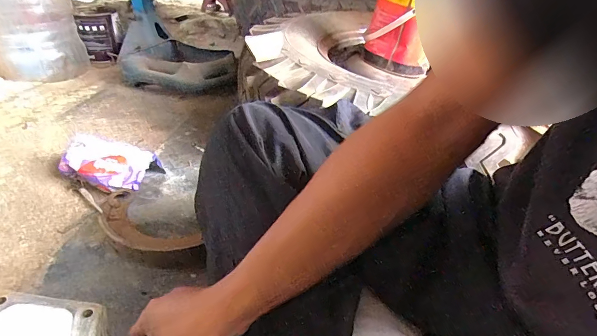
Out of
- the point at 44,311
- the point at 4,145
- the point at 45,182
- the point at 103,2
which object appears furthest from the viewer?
the point at 103,2

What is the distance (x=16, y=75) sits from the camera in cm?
103.7

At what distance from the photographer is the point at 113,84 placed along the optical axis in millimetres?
1067

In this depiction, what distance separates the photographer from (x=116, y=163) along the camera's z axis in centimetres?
66.0

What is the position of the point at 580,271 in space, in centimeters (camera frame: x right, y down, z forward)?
(18.6, 6.8, 24.0)

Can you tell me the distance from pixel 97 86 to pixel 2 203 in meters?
0.518

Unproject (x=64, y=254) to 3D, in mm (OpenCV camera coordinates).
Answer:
(-353, 131, 550)

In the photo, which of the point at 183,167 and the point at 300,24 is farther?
the point at 300,24

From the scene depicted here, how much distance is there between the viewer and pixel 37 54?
1022mm

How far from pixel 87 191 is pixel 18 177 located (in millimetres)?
159

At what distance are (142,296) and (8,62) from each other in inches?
35.96

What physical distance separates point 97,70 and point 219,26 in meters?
0.546

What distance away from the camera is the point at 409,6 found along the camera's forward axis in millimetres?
697

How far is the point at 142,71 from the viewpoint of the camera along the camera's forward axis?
1.035 metres

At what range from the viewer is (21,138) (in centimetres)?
80.2

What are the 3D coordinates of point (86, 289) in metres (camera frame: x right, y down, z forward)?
(-0.291, 0.166, 0.500)

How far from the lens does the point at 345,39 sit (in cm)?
95.8

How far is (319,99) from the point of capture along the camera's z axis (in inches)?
23.00

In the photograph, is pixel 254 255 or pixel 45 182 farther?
pixel 45 182

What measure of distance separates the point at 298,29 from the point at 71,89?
0.658 meters

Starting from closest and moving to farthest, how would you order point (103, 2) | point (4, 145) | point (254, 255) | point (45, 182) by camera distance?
1. point (254, 255)
2. point (45, 182)
3. point (4, 145)
4. point (103, 2)

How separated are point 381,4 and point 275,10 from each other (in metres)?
0.632

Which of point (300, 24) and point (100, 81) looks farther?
point (100, 81)
